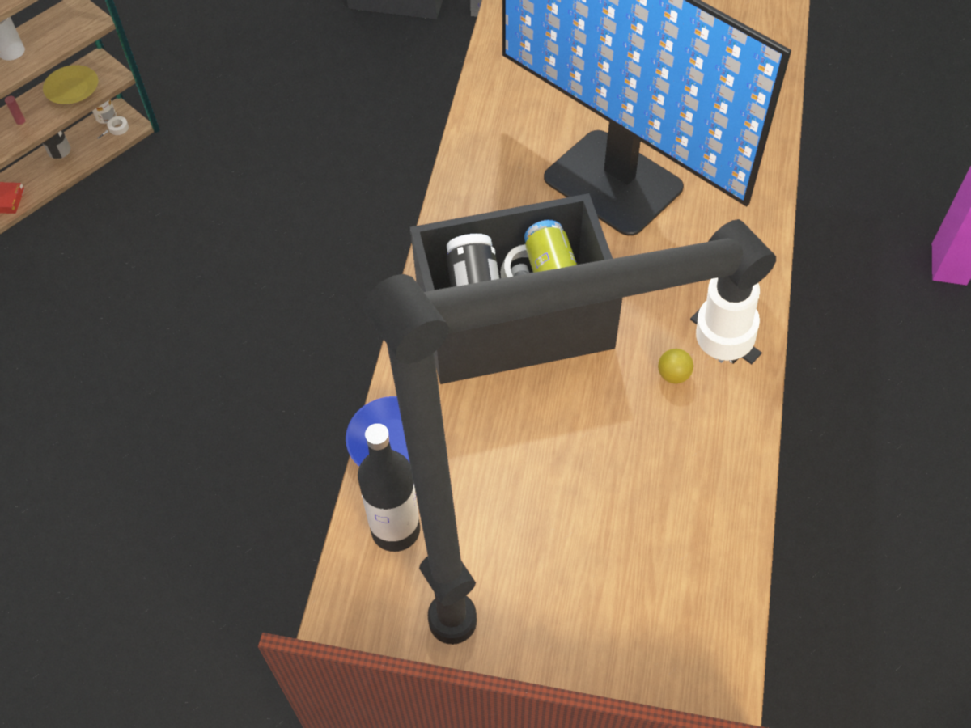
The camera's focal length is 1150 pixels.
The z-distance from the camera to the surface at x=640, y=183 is 2.1 metres.
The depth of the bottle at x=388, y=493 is 1.6 metres.
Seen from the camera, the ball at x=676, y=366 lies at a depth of 1.8 metres.
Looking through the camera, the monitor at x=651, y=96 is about 1.9 metres away.
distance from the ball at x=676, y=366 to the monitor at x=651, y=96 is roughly 0.4 metres
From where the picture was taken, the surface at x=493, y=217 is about 1.9 metres away.
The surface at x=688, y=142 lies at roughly 1.9 metres from the camera.
